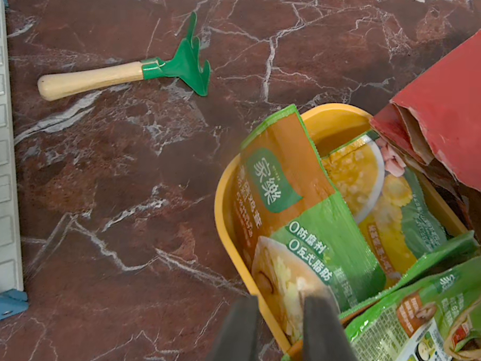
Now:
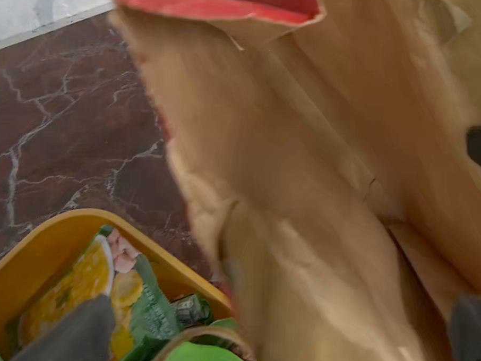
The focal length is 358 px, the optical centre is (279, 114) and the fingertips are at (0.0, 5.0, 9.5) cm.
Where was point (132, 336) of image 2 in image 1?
[404, 234]
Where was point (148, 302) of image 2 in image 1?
[417, 211]
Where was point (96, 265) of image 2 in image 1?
[359, 160]
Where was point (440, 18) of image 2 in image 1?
out of view
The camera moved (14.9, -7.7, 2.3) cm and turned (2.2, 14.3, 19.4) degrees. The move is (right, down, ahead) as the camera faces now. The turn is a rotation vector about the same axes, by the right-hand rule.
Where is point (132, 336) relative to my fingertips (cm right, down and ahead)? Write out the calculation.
Match in image 1: (404, 234)
Lens distortion: small
Without the rotation = (404, 234) rotated by (-2.2, -14.3, -19.4) degrees = (345, 209)
Disparity in x = 345 − 132 = 213 px
Pixels from centre = 345 − 279 = 66 px
Depth = (focal length × move right − pixels from centre × move ahead) ÷ disparity = (358 × 14.9 − 66 × 2.3) ÷ 213 = (5334.2 − 151.8) ÷ 213 = 5182.4 ÷ 213 = 24.3 cm
Right of the camera ≈ -10.0 cm
Down from the camera ≈ 14.2 cm
From the fingertips = (right, down, depth) − fingertips = (-10.0, 14.2, 24.3) − (0.0, 5.0, 9.5) = (-10.0, 9.2, 14.8) cm
Between the fingers? no
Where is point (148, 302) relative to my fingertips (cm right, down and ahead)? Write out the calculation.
Match in image 1: (417, 211)
Lens distortion: small
Without the rotation = (417, 211) rotated by (-2.2, -14.3, -19.4) degrees = (348, 184)
Disparity in x = 348 − 148 = 200 px
Pixels from centre = 348 − 279 = 69 px
Depth = (focal length × move right − pixels from centre × move ahead) ÷ disparity = (358 × 14.9 − 69 × 2.3) ÷ 200 = (5334.2 − 158.7) ÷ 200 = 5175.5 ÷ 200 = 25.9 cm
Right of the camera ≈ -9.5 cm
Down from the camera ≈ 12.8 cm
From the fingertips = (right, down, depth) − fingertips = (-9.5, 12.8, 25.9) − (0.0, 5.0, 9.5) = (-9.5, 7.8, 16.4) cm
Between the fingers? no
